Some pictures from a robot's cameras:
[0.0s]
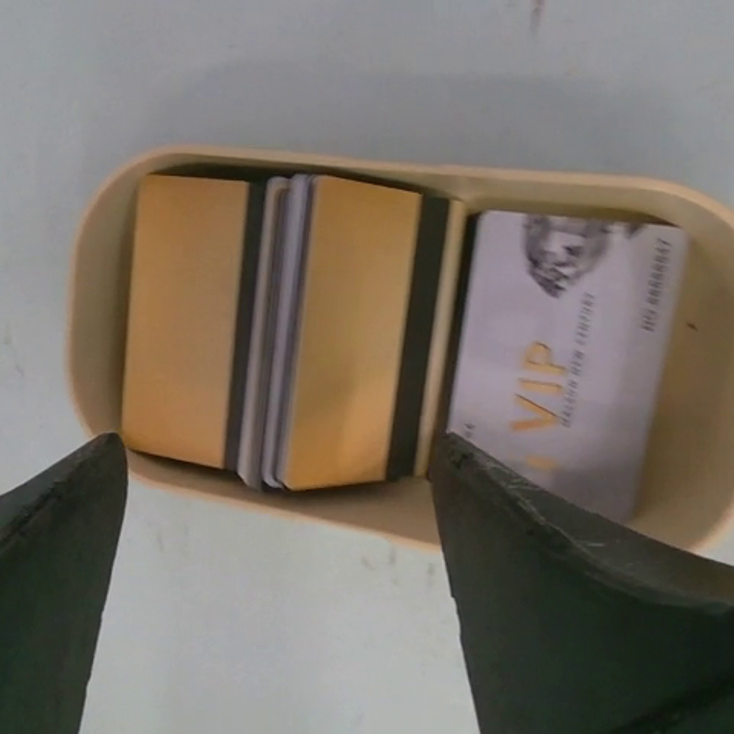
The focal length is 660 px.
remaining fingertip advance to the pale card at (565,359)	4.0 centimetres
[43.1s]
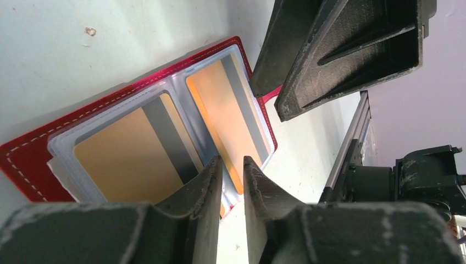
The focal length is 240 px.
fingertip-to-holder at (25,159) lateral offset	7.0 centimetres to the left
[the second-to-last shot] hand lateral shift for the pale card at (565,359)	8.2 centimetres to the right
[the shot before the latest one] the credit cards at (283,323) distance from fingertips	4.5 centimetres
